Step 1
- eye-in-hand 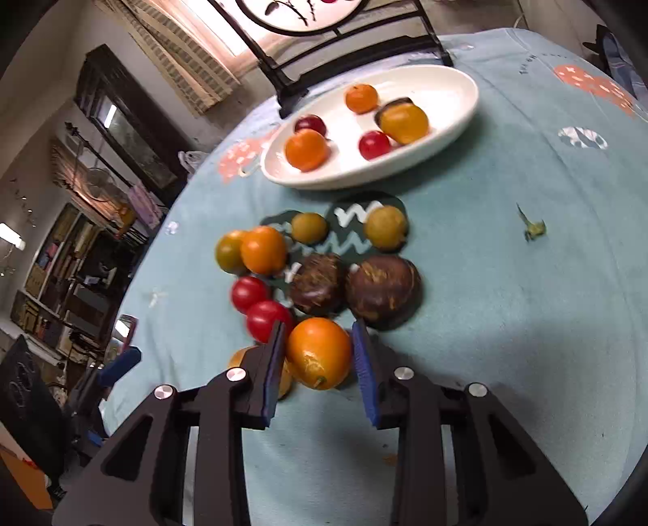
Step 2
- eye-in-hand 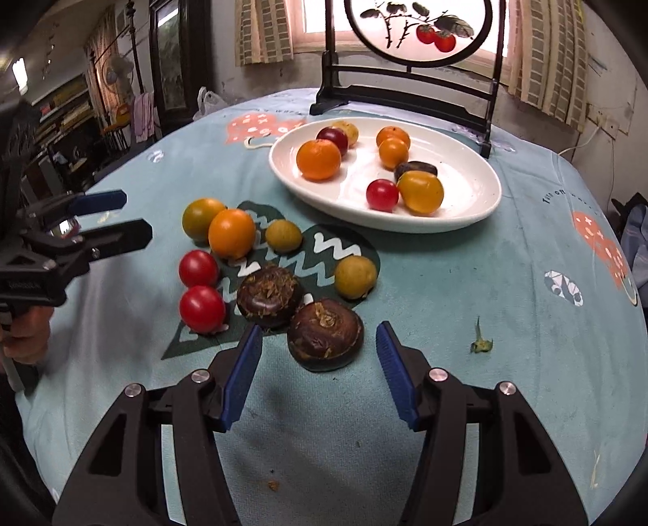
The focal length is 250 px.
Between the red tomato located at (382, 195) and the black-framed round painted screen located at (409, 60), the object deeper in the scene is the black-framed round painted screen.
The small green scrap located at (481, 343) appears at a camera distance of 5.1 inches.
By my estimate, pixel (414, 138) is 12.3 inches from the camera.
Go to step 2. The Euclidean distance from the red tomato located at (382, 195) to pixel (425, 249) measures 2.2 inches.
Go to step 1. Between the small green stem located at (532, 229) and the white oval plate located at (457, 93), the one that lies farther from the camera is the white oval plate.
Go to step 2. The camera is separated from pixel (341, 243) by 7.5 inches.
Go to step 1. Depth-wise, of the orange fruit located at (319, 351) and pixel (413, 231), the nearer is the orange fruit located at (319, 351).
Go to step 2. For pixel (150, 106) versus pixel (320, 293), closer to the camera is pixel (320, 293).
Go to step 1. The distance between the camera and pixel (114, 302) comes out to 92.8 inches.
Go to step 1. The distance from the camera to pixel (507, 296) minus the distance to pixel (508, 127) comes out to -1.8 inches.
